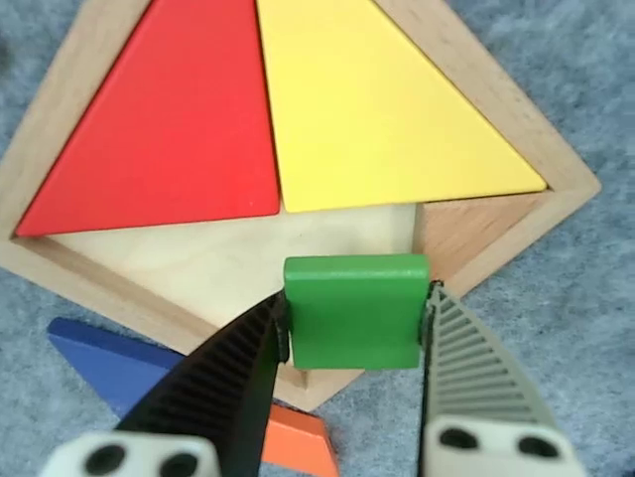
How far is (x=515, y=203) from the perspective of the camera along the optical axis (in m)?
0.118

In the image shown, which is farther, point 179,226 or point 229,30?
point 179,226

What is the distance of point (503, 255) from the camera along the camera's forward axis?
12.9 centimetres

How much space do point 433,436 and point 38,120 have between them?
104 mm

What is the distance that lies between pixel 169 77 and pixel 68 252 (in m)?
0.062

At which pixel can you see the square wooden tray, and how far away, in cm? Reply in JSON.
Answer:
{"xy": [501, 241], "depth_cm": 12.6}

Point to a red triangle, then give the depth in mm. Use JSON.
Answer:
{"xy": [169, 129], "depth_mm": 102}

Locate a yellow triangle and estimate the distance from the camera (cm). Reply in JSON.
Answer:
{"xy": [377, 108], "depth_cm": 10.2}

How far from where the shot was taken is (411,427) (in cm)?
18.9

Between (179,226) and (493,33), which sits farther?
(179,226)

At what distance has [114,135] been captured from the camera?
4.05 inches

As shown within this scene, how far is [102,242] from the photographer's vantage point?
0.127 metres

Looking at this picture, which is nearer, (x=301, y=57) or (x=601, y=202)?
(x=301, y=57)

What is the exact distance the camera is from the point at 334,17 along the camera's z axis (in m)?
0.091

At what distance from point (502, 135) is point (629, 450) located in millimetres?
189

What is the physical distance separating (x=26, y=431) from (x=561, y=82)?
0.725ft

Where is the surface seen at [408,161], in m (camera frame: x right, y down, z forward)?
(0.022, -0.019, 0.110)

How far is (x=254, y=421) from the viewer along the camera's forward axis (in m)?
0.096

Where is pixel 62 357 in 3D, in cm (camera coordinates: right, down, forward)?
(-8.8, 4.1, 15.6)

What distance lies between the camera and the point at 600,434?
0.652 feet
